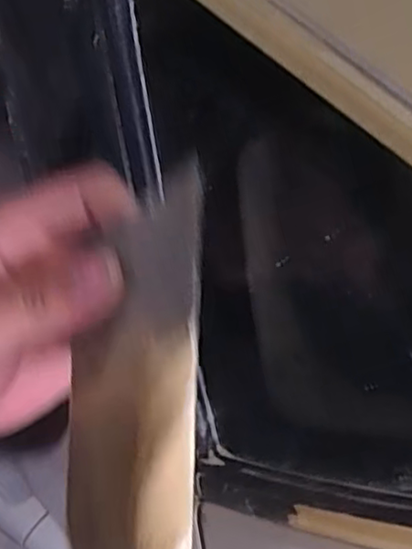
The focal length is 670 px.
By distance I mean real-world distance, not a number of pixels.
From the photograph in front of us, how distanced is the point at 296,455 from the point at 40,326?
0.495 feet

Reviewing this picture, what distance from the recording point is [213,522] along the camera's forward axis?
38.2 cm

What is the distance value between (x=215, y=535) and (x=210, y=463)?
0.047m

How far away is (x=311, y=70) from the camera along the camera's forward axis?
0.235m

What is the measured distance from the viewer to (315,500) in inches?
12.38

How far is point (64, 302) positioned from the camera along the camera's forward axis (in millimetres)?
233

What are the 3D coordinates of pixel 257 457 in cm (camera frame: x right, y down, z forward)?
(2.7, 9.6, 34.7)

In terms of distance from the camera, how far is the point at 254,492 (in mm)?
345

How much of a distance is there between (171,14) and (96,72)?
56 millimetres

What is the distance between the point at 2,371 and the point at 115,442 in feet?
0.159

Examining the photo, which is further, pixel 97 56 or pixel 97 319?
pixel 97 56

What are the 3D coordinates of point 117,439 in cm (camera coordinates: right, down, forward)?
(-3.1, 5.8, 23.5)

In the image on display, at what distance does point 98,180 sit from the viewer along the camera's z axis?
9.61 inches

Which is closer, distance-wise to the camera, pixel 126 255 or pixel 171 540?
pixel 171 540

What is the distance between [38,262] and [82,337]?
32mm

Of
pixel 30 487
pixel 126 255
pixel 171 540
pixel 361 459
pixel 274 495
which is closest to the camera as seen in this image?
pixel 171 540

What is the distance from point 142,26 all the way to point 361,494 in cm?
22.4

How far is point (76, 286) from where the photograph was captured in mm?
235

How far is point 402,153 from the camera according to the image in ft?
0.729

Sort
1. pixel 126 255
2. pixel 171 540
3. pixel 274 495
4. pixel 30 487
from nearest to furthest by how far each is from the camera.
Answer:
pixel 171 540 < pixel 126 255 < pixel 274 495 < pixel 30 487

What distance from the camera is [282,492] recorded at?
0.331m

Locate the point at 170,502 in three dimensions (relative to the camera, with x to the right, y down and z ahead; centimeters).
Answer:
(-1.0, 6.7, 19.5)

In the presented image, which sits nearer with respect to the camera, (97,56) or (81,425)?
(81,425)
